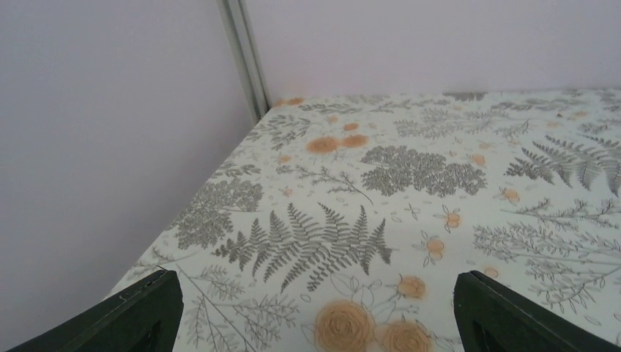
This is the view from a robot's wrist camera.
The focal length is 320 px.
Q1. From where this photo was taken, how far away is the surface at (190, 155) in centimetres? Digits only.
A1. 40.7

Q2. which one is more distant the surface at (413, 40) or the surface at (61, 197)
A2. surface at (413, 40)

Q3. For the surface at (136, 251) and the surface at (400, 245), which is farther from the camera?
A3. surface at (136, 251)

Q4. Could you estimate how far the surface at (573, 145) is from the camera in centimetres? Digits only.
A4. 32.1

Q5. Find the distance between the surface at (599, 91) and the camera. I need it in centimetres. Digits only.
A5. 39.7

